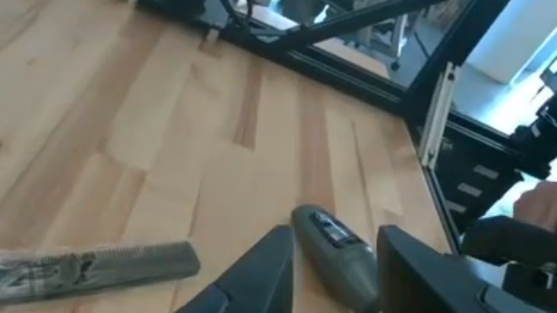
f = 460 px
<question>What depth does the camera see the spot at pixel column 195, row 55 at? Reply in plain English.</question>
<answer>That's 55.7 cm.</answer>
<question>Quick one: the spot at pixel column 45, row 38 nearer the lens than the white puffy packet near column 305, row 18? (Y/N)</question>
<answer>I don't see the white puffy packet anywhere in the frame.</answer>
<question>Point to a gray comb.</question>
<answer>column 89, row 272</answer>
